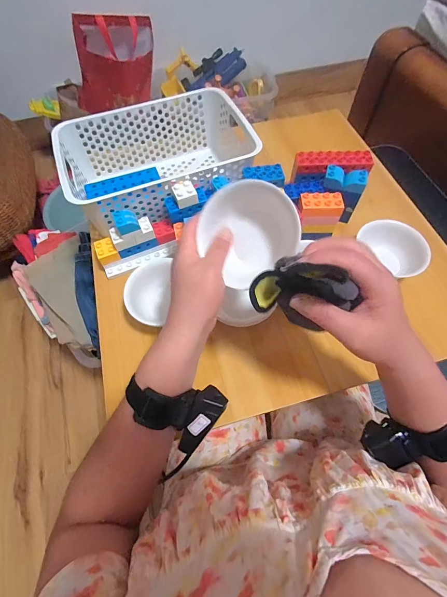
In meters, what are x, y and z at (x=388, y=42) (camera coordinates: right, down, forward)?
(0.474, -0.734, 0.861)

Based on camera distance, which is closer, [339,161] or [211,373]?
[211,373]

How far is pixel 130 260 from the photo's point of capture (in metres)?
0.494

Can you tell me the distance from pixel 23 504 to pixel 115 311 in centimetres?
66.2

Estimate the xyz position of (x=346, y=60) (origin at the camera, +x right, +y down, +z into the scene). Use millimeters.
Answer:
(584, -1128, 1425)

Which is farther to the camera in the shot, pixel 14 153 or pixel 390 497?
pixel 14 153

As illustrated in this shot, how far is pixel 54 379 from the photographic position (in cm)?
91.0

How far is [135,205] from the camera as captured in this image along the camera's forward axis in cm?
46.5

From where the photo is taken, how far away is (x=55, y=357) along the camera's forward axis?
93.9cm

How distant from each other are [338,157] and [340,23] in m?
1.317

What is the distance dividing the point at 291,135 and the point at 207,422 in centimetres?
64.7

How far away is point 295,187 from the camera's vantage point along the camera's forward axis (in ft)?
1.611

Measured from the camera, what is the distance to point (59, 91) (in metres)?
1.120

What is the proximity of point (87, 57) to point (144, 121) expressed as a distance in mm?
669

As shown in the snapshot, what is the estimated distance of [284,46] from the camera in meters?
1.439

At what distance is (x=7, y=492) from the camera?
76.3 cm

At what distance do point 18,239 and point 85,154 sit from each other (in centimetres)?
38.1

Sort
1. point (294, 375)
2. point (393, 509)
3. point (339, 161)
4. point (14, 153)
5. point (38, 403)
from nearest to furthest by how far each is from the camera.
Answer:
point (393, 509) < point (294, 375) < point (339, 161) < point (38, 403) < point (14, 153)

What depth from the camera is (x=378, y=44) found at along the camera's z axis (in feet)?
2.899

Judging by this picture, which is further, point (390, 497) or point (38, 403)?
point (38, 403)

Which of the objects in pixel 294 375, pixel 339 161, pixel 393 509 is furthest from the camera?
pixel 339 161

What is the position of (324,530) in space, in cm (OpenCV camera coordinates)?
(7.6, 17.5, 22.6)

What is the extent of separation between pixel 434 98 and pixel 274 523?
3.268ft
